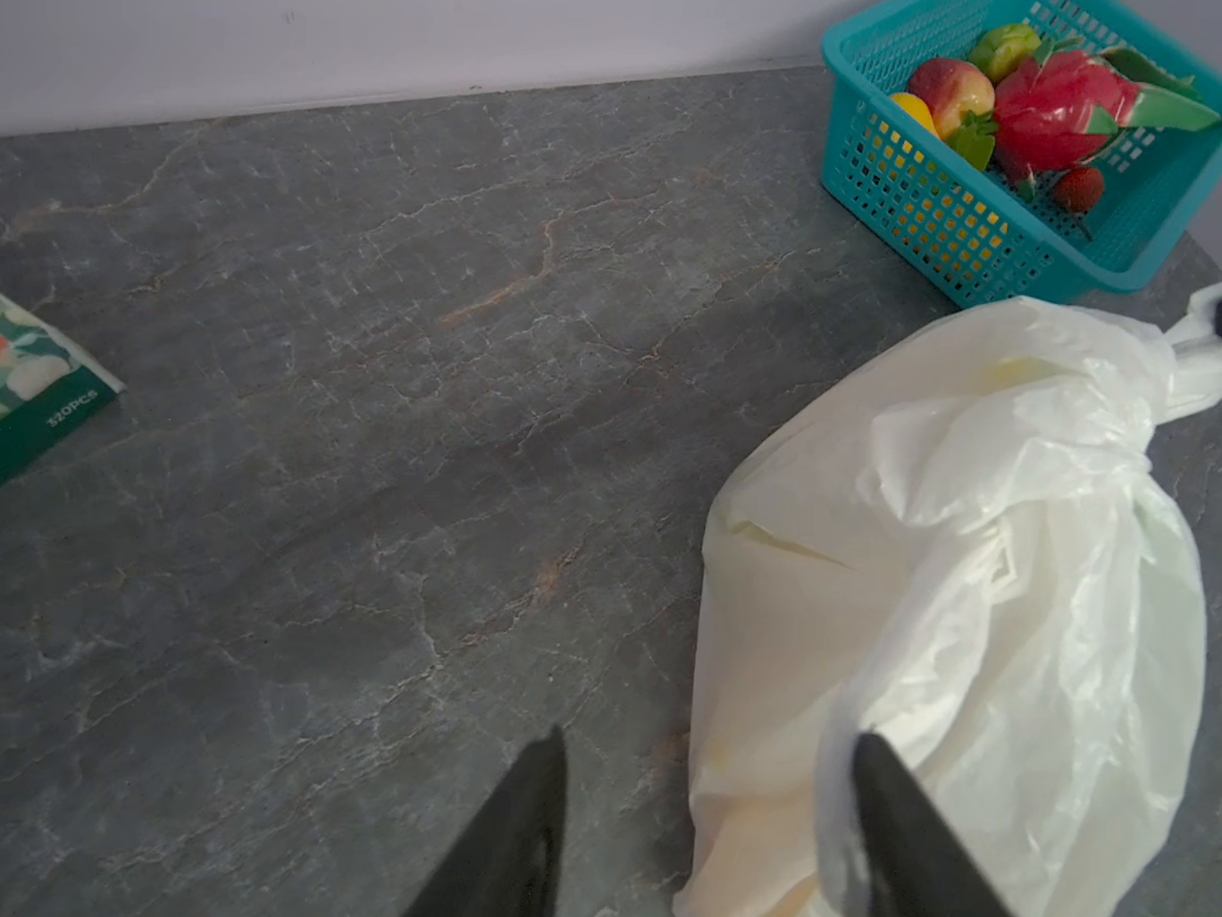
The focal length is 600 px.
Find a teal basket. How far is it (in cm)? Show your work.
Pixel: (995, 248)
Edge pixels: (852, 18), (1171, 248)
Apparent span = √((1171 - 852)² + (248 - 18)²) = 393 px
Physical span ≈ 26.2 cm
Distance = focal length × physical span / apparent span = 600 × 26.2 / 393 = 40.0 cm
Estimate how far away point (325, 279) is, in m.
0.374
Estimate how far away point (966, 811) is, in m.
0.145
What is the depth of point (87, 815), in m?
0.244
